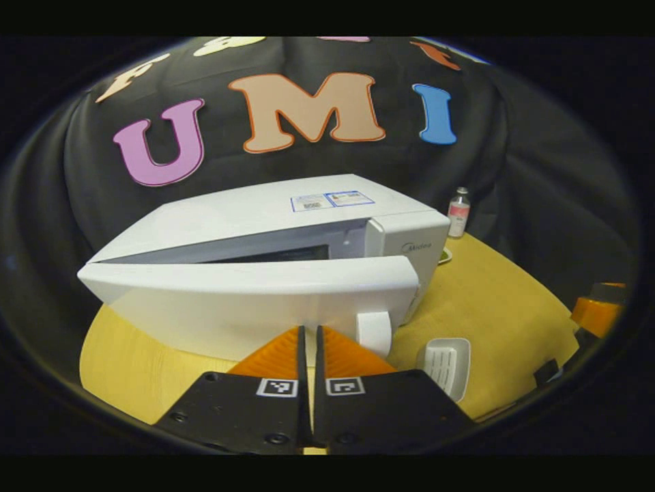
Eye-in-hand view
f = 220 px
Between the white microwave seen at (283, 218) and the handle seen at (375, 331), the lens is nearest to the handle.
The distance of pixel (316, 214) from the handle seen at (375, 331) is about 135 millimetres.
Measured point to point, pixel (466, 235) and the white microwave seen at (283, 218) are 620 millimetres apart.
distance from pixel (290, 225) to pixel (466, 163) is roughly 636 millimetres
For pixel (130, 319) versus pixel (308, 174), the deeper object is pixel (308, 174).
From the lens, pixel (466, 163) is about 530 millimetres away.
